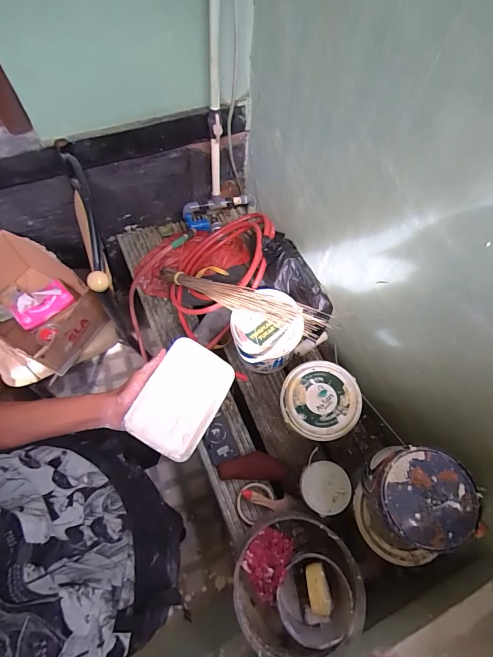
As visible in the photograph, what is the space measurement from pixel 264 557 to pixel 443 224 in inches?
28.60

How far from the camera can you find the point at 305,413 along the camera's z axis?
79.4 centimetres

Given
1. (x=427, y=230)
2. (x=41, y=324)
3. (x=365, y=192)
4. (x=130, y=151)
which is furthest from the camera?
(x=41, y=324)

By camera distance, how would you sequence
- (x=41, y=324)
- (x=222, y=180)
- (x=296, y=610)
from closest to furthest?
1. (x=296, y=610)
2. (x=41, y=324)
3. (x=222, y=180)

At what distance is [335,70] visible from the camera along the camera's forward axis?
0.669m

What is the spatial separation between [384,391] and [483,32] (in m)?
0.694

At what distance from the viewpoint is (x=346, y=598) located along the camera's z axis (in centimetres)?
73.7

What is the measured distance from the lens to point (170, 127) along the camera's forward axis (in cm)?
89.9

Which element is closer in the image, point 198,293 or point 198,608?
point 198,293

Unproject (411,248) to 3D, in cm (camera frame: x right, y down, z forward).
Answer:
(28.4, -13.9, 58.7)

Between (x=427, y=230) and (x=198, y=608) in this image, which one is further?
(x=198, y=608)

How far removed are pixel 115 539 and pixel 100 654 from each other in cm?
11.3

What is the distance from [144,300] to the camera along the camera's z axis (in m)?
1.082

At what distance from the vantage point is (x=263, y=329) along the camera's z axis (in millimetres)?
862

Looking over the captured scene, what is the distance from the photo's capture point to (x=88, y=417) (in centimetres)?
50.4

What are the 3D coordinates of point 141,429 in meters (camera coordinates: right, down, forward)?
(-0.162, 0.156, 0.526)

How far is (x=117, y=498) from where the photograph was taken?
0.433 metres

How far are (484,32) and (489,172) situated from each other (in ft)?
0.468

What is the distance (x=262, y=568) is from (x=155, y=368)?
1.668ft

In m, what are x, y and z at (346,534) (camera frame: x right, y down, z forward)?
(0.229, 0.475, 0.784)

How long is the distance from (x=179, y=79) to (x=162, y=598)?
3.776 ft

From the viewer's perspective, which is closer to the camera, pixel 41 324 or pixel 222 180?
pixel 41 324

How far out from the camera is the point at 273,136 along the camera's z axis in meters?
0.910
